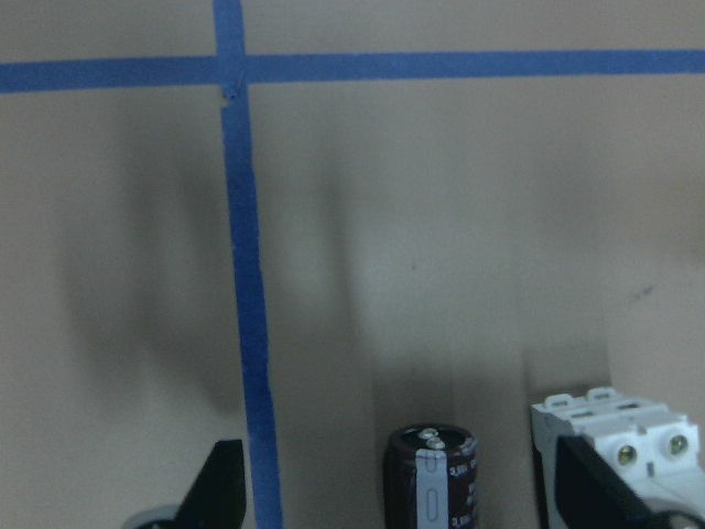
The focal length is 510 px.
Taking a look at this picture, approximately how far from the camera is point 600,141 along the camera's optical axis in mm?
201

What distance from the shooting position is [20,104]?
17.2 centimetres

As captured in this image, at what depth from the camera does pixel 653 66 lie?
0.204 metres

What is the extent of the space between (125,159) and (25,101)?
37 millimetres

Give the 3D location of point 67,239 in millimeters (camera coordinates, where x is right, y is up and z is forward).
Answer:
(-99, 8, 174)

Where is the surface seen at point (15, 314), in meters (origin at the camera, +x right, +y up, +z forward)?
(-0.116, -0.017, 0.172)

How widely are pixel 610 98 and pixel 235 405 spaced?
0.186 meters

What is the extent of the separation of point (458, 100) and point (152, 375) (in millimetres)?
150

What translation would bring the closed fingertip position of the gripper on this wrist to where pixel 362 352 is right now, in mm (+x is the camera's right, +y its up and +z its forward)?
(-10, 26, 29)

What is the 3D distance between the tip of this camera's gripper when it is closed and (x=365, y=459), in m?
0.034

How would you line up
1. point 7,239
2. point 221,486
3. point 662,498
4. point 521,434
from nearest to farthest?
point 221,486, point 662,498, point 7,239, point 521,434

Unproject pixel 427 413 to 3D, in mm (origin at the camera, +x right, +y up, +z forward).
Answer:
(27, -57, 193)

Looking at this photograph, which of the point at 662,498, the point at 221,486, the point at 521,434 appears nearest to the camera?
the point at 221,486

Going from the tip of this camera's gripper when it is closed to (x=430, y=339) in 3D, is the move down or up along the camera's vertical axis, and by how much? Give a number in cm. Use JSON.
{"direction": "up", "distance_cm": 3.0}

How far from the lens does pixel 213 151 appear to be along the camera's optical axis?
181 millimetres

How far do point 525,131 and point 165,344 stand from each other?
15.5cm

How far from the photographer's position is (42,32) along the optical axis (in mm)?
172

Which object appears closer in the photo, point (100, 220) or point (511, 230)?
point (100, 220)

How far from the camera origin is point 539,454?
20.0cm

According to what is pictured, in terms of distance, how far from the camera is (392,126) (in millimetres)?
189

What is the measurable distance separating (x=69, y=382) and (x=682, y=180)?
24.5 cm

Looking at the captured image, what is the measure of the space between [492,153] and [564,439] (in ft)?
0.347

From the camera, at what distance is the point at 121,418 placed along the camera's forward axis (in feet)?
0.583

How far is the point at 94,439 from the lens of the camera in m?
0.176

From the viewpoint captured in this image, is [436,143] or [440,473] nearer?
[440,473]

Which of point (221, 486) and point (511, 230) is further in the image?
point (511, 230)

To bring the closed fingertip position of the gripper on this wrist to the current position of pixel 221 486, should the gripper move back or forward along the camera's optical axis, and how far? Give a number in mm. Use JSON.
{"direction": "back", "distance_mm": 37}
